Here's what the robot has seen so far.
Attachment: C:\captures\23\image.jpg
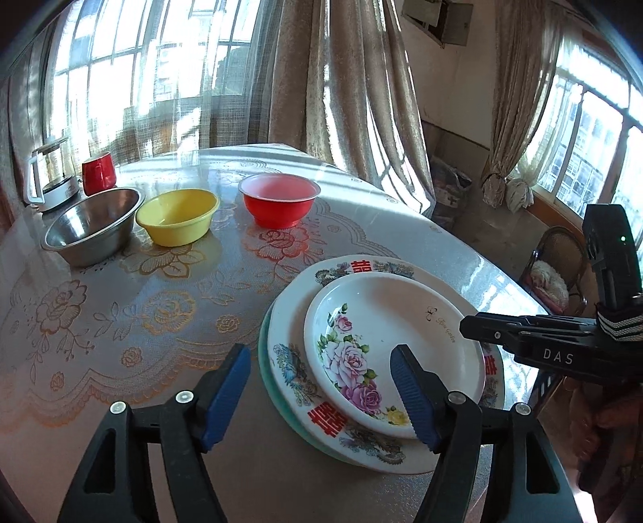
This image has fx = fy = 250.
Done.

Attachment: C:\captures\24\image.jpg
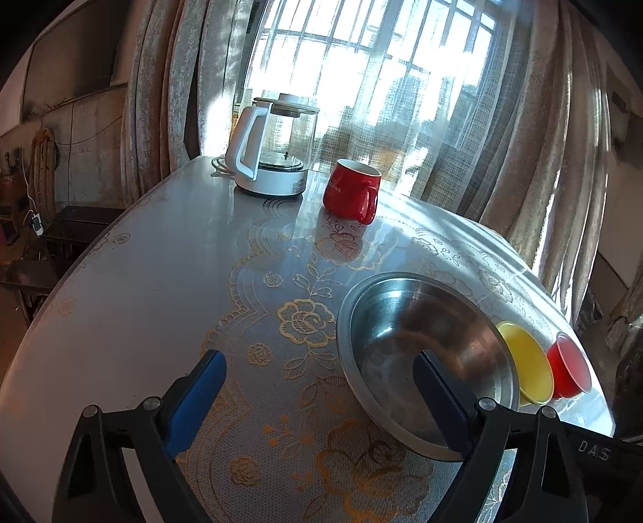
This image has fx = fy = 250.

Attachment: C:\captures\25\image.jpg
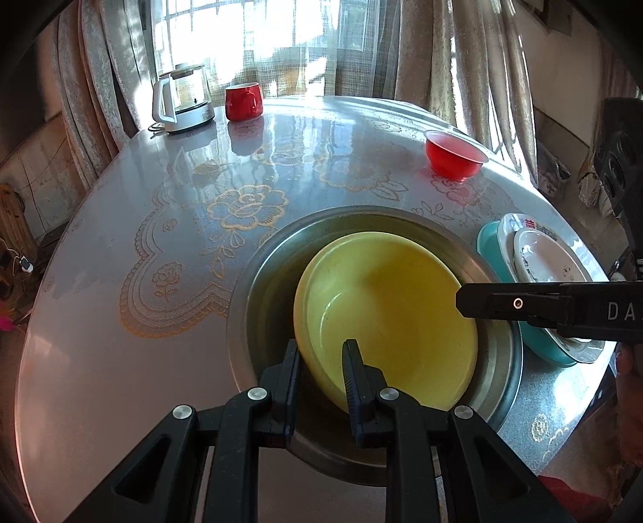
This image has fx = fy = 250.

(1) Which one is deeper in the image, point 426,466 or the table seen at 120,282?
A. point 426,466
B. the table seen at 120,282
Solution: B
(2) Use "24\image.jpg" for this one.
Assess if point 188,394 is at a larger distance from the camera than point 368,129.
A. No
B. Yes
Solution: A
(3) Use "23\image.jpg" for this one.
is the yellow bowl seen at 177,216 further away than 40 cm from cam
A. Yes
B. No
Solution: B
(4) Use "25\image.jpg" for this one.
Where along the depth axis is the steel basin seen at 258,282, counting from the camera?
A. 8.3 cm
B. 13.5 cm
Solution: B
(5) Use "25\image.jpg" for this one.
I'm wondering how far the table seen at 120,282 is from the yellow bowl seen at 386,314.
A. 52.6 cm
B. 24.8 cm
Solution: B
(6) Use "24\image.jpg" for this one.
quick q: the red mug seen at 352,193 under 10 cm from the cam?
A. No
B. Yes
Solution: A
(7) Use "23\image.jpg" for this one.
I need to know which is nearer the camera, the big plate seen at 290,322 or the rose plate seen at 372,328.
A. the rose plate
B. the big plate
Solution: B
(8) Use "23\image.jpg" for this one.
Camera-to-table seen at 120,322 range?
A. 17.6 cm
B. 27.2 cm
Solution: A
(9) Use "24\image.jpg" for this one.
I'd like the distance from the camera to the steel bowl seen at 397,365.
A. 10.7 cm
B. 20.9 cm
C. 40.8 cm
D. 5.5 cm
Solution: B
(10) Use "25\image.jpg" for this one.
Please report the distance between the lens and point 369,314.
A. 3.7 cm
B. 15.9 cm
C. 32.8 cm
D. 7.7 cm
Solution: B
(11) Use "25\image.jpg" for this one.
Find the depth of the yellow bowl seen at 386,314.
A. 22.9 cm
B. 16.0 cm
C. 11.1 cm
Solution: B
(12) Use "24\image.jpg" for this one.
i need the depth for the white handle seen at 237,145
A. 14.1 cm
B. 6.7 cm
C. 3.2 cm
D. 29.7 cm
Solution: D
